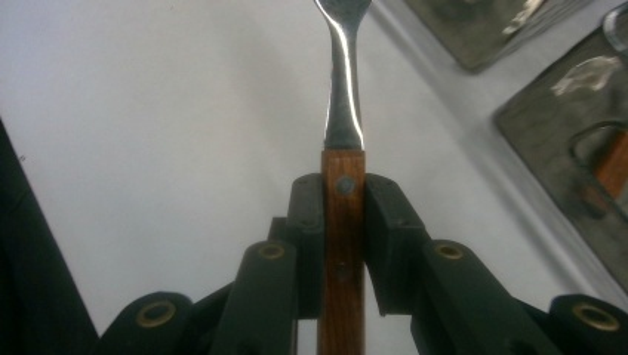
Q: Guess how far pixel <114, 141> is from the lens. (in m)
A: 0.180
Q: How do pixel <289, 258> and pixel <566, 259> compare, which is closer to the camera?
A: pixel <289, 258>
Q: Quick one: pixel <394, 95> nearer the lens than pixel <477, 272>?
A: No.
Q: Give the depth of pixel <141, 120> relative to the camera. (in m)
A: 0.184
Q: Please report the distance between the lens and pixel <145, 114>. (in m)
A: 0.185
Q: Distance, pixel <145, 114> to pixel <114, 141>? (in m)
A: 0.023
Q: How far is pixel <289, 258> to pixel <566, 259>? (in m)
A: 0.178
